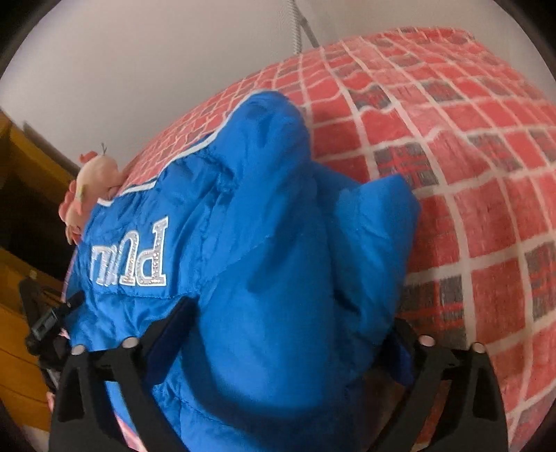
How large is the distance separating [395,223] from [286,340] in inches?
2.42

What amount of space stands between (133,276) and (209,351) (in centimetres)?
10.9

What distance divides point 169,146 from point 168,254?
37.2 centimetres

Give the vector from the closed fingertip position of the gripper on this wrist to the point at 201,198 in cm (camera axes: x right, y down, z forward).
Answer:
(-5.3, -6.3, 0.7)

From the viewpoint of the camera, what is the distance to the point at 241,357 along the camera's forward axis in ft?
0.215

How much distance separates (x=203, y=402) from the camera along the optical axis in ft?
0.222

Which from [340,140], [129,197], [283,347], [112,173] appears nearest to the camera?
[283,347]

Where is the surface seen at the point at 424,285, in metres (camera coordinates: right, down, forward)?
(0.077, 0.025, 0.091)

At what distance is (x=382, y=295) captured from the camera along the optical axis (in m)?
0.069

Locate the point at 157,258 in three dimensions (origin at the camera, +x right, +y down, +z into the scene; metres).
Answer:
(-0.084, 0.015, 0.133)

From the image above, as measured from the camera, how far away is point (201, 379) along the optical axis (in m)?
0.074

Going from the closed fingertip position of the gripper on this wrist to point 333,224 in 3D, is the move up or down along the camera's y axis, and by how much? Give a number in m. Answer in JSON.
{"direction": "up", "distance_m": 0.042}

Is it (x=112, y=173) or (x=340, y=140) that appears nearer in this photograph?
(x=340, y=140)

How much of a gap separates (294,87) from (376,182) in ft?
0.809

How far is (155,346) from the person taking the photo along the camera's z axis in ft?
0.222

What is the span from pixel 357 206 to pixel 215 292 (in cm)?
7.2

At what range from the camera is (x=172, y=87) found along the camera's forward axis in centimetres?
70.4

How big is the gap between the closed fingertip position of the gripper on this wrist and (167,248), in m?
0.080

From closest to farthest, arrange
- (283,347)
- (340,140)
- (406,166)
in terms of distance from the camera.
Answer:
(283,347) → (406,166) → (340,140)

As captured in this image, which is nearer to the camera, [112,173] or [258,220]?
[258,220]

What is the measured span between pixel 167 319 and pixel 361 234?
9.3 centimetres

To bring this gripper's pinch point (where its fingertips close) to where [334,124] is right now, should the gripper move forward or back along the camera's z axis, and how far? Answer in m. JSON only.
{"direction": "forward", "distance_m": 0.044}

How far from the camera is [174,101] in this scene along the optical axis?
771 mm

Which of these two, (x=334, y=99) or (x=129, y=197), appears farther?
(x=129, y=197)

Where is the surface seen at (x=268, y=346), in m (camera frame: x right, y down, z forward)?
(-0.003, 0.034, 0.061)

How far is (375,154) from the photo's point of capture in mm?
140

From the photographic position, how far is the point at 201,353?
0.270 ft
